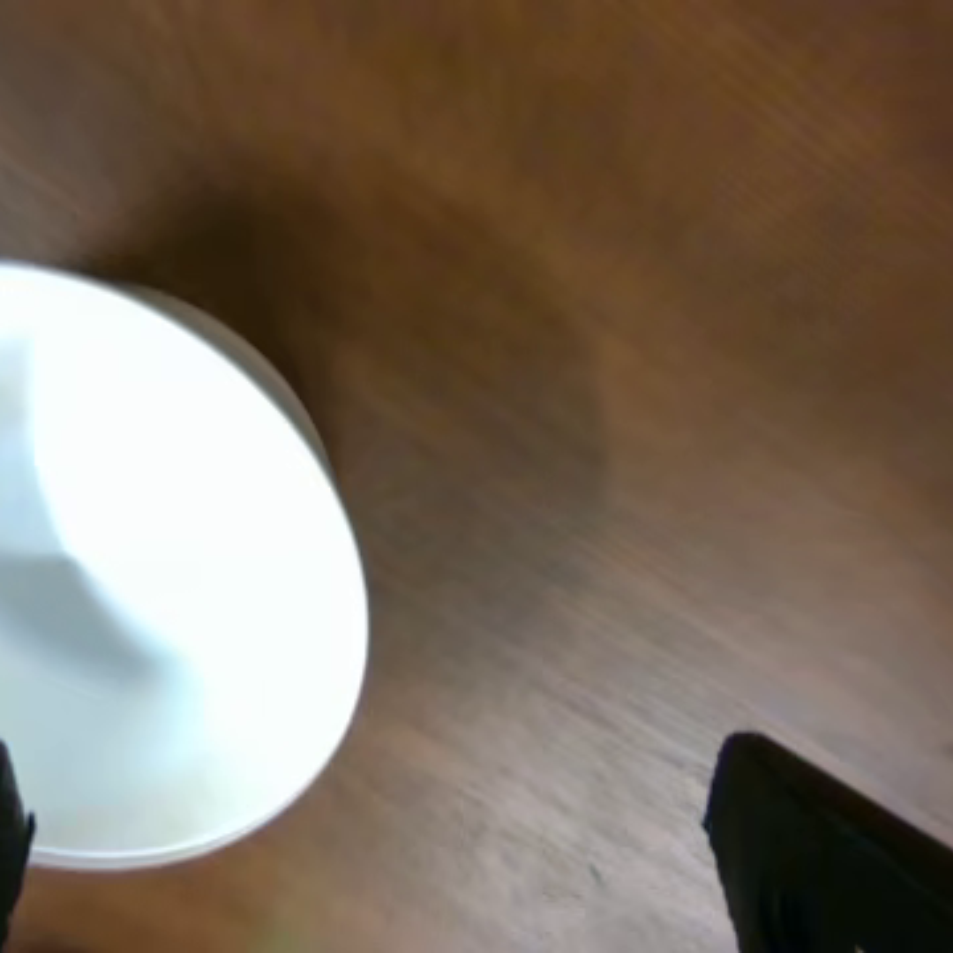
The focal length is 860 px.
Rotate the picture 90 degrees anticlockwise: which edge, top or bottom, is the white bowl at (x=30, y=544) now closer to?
bottom
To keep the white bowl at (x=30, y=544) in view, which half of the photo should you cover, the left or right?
right
